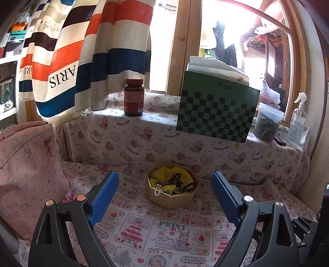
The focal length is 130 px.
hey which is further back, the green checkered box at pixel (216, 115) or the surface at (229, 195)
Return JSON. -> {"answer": "green checkered box at pixel (216, 115)"}
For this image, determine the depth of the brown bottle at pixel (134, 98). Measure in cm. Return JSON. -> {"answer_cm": 31.5}
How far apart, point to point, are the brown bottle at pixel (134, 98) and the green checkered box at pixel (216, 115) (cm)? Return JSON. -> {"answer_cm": 20.8}
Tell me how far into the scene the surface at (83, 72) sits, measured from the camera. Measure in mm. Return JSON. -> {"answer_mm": 221}
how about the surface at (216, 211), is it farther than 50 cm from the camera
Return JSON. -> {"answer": false}
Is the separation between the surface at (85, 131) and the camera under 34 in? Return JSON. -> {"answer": true}
